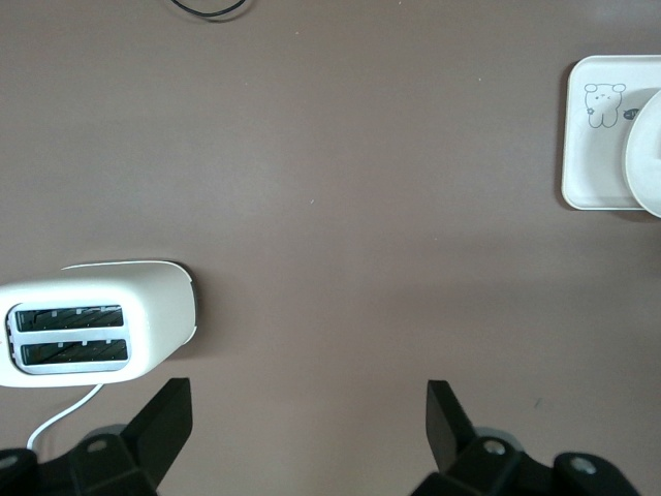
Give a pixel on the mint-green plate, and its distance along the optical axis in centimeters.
not in the image
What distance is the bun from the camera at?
not visible
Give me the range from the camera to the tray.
approx. 59.0 cm
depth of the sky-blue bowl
can't see any sky-blue bowl
